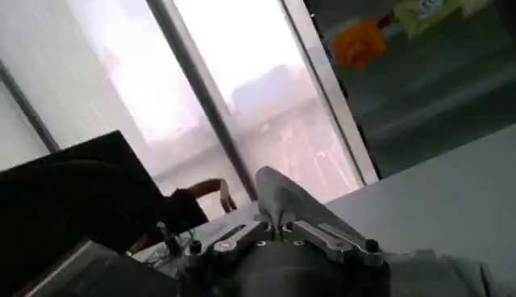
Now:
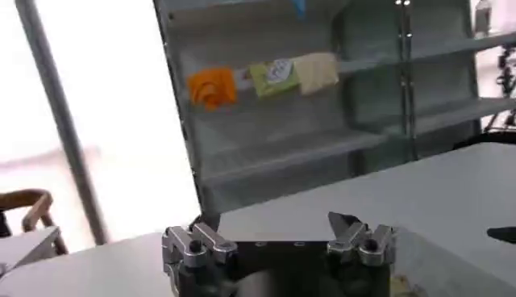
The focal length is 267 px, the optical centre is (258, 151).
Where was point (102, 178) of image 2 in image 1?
[255, 161]
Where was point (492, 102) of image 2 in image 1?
out of view
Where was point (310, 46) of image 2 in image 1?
out of view
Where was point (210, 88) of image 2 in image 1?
[358, 45]
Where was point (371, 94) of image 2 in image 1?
out of view
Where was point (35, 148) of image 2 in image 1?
[201, 146]
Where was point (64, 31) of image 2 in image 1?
[200, 43]
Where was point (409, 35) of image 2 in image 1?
out of view
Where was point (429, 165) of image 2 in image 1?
out of view
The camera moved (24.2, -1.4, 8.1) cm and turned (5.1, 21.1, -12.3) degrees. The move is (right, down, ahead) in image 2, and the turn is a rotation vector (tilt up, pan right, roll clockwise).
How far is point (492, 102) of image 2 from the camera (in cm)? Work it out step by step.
In image 1: out of view, so can't triangulate
Depth ≈ 155.1 cm
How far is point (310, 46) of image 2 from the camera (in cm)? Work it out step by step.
In image 1: out of view, so can't triangulate
Depth ≈ 152.8 cm
